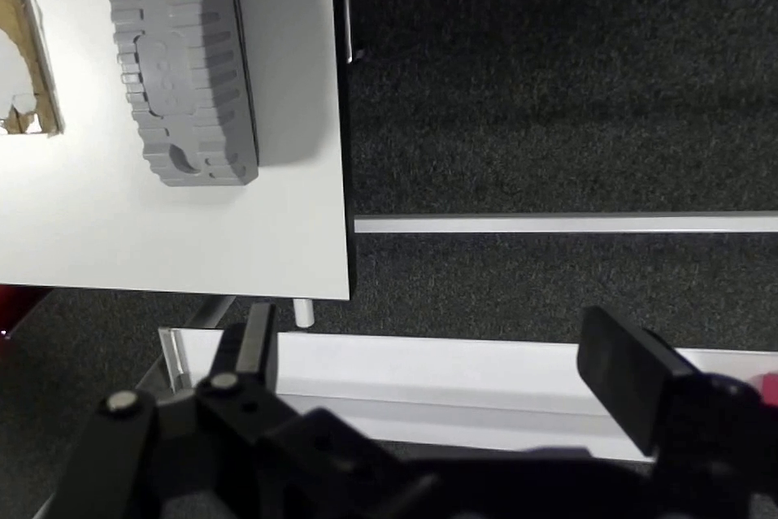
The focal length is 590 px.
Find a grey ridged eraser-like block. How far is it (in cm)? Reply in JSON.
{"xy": [175, 7], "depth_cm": 28.4}
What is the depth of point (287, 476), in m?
0.091
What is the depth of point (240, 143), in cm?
33.2
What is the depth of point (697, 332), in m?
1.167
